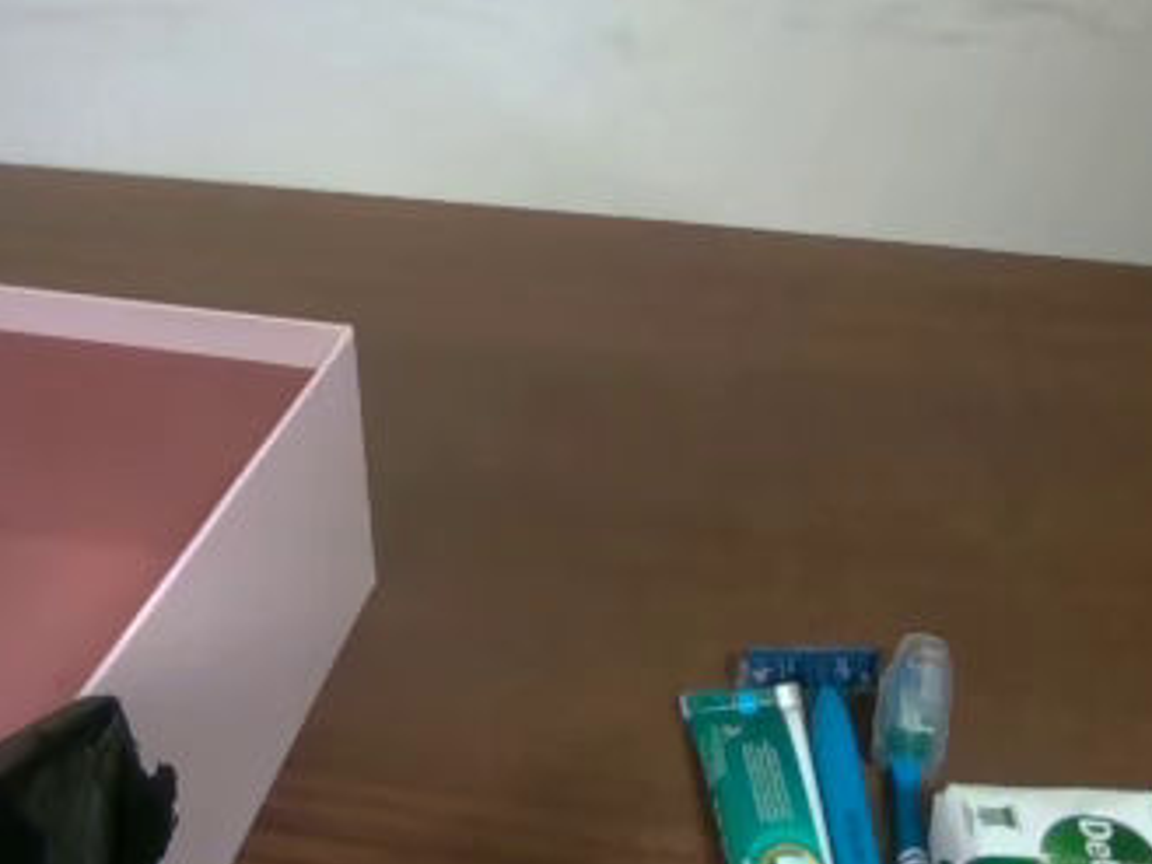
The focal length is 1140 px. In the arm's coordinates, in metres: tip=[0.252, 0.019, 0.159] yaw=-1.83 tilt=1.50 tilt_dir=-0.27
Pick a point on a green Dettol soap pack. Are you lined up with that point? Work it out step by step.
Green Dettol soap pack: pixel (1059, 855)
Going straight down, the gripper lands: below the picture
Error right in the picture ≈ 0.092 m
Error up in the picture ≈ 0.099 m
Picture right, in the arm's axes = (cos(yaw), sin(yaw)) = (cos(-1.83), sin(-1.83)) = (-0.256, -0.967)
Picture up, in the arm's axes = (-sin(yaw), cos(yaw)) = (0.967, -0.256)
Move = error right × picture right + error up × picture up = 0.092 × (-0.256, -0.967) + 0.099 × (0.967, -0.256) = (0.072, -0.114) m
New position = tip + move = (0.252, 0.019) + (0.072, -0.114) = (0.324, -0.095) m
Length of the move = √(0.072² + (-0.114)²) = 0.135 m
Lined up (within 0.02 m)? 0.135 ≥ 0.02, so no
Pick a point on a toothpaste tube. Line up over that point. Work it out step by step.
Toothpaste tube: pixel (747, 725)
Going straight down, the gripper lands: below the picture
Error right in the picture ≈ 0.027 m
Error up in the picture ≈ 0.152 m
Picture right, in the arm's axes = (cos(yaw), sin(yaw)) = (cos(-1.83), sin(-1.83)) = (-0.256, -0.967)
Picture up, in the arm's axes = (-sin(yaw), cos(yaw)) = (0.967, -0.256)
Move = error right × picture right + error up × picture up = 0.027 × (-0.256, -0.967) + 0.152 × (0.967, -0.256) = (0.140, -0.065) m
New position = tip + move = (0.252, 0.019) + (0.140, -0.065) = (0.392, -0.046) m
Length of the move = √(0.140² + (-0.065)²) = 0.154 m
Lined up to begin with (within 0.02 m)? 0.154 ≥ 0.02, so no
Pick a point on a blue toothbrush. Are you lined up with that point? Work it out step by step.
Blue toothbrush: pixel (919, 680)
Going straight down, the gripper lands: below the picture
Error right in the picture ≈ 0.073 m
Error up in the picture ≈ 0.159 m
Picture right, in the arm's axes = (cos(yaw), sin(yaw)) = (cos(-1.83), sin(-1.83)) = (-0.256, -0.967)
Picture up, in the arm's axes = (-sin(yaw), cos(yaw)) = (0.967, -0.256)
Move = error right × picture right + error up × picture up = 0.073 × (-0.256, -0.967) + 0.159 × (0.967, -0.256) = (0.135, -0.111) m
New position = tip + move = (0.252, 0.019) + (0.135, -0.111) = (0.387, -0.092) m
Length of the move = √(0.135² + (-0.111)²) = 0.175 m
Lined up (within 0.02 m)? 0.175 ≥ 0.02, so no
